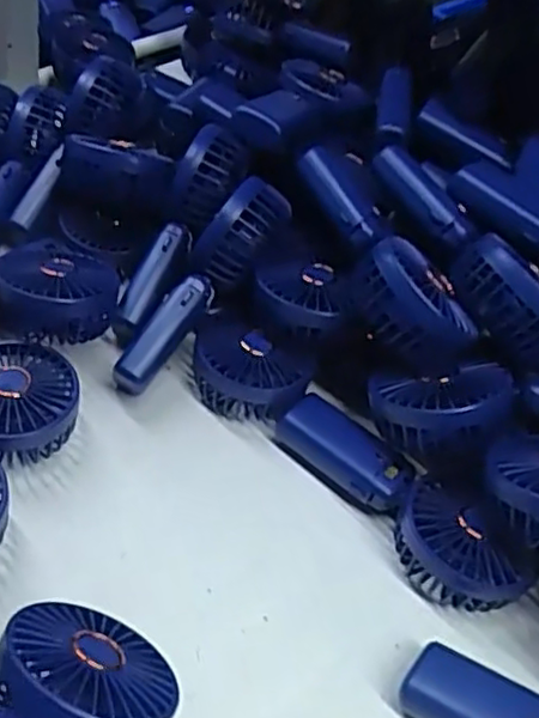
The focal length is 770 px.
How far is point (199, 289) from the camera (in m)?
0.544
